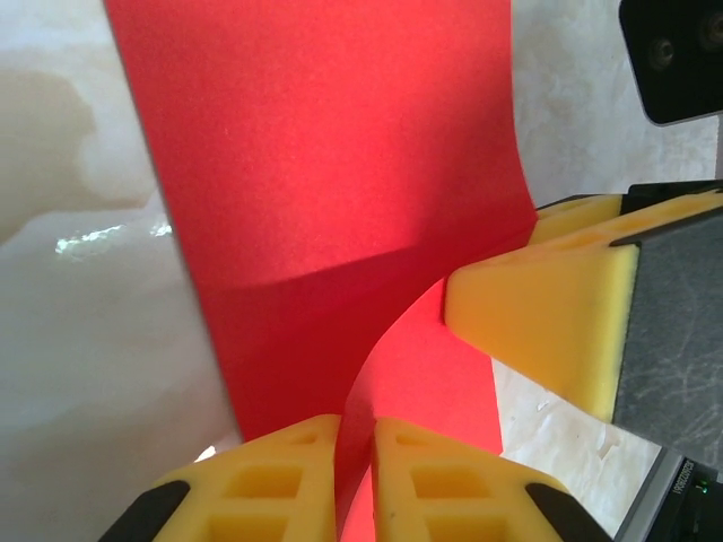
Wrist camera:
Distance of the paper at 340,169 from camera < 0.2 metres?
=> yes
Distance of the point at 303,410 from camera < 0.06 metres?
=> no
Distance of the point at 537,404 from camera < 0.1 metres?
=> no
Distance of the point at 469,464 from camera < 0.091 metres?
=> yes
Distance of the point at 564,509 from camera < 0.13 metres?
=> yes
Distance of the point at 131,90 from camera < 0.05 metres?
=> no
